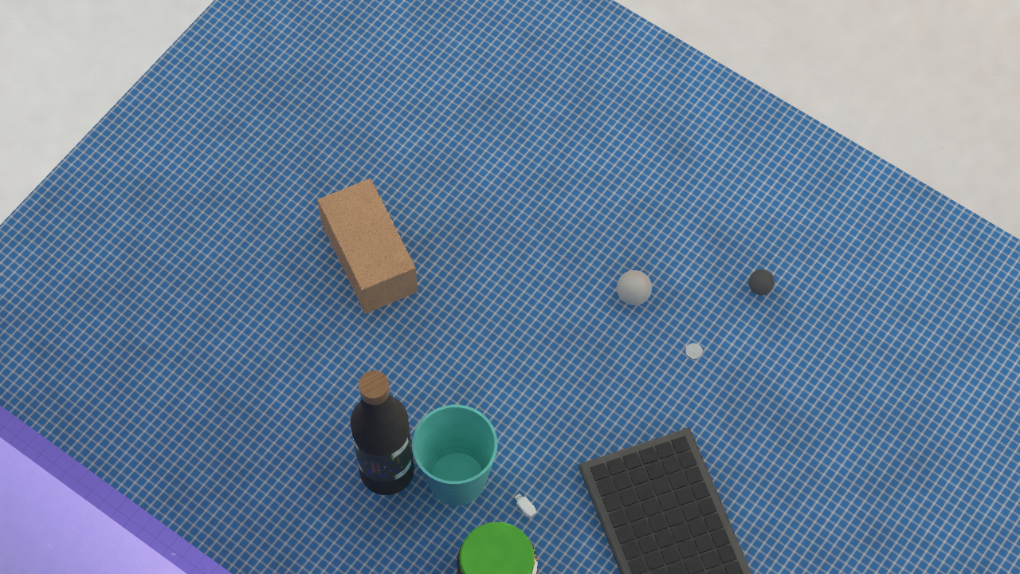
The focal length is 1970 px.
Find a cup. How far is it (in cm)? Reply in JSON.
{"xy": [455, 452], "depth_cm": 216.2}
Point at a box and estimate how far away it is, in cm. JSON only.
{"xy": [367, 245], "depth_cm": 221.4}
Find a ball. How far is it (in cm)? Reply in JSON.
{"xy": [761, 282], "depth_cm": 223.1}
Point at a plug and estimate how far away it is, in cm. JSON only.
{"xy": [525, 505], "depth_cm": 213.2}
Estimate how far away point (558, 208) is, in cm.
230.5
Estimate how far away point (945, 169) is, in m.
3.245
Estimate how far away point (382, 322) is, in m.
2.239
